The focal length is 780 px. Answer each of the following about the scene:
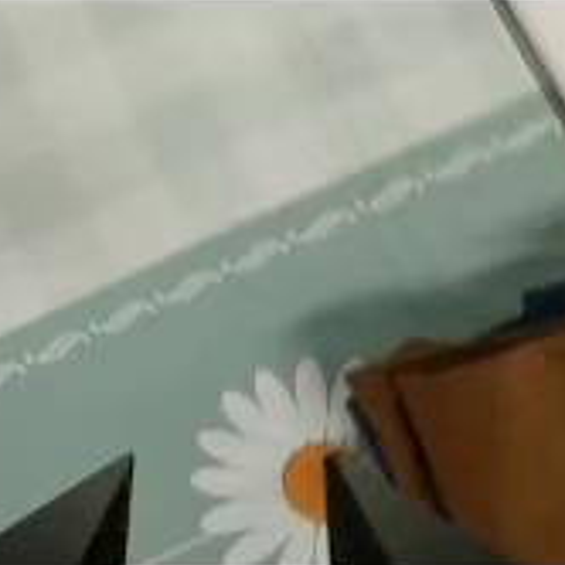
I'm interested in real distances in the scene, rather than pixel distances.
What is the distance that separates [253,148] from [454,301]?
4.92 inches

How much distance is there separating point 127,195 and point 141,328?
0.228ft

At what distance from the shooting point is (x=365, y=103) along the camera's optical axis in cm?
40.0

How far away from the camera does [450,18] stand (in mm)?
403

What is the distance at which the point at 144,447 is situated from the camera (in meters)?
0.37

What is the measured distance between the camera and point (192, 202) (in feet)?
1.29

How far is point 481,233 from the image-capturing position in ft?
1.26

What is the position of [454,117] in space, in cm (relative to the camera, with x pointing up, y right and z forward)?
(8.1, 8.4, 39.5)

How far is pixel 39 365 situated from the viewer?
0.38 meters

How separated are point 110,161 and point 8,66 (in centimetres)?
8.0

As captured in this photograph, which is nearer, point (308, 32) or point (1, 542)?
point (1, 542)

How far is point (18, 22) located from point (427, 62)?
0.710 ft

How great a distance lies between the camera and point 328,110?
401 millimetres

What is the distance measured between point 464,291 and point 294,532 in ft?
0.46

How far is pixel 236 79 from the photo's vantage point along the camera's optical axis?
0.41 meters

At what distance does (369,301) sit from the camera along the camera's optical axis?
0.38m

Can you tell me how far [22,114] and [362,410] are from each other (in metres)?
0.23

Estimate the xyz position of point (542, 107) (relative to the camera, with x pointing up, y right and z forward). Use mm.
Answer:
(84, 125, 394)

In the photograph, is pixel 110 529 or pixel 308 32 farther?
pixel 308 32

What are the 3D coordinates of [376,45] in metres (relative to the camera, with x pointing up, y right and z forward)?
(0.119, 0.046, 0.404)

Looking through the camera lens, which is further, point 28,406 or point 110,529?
point 28,406
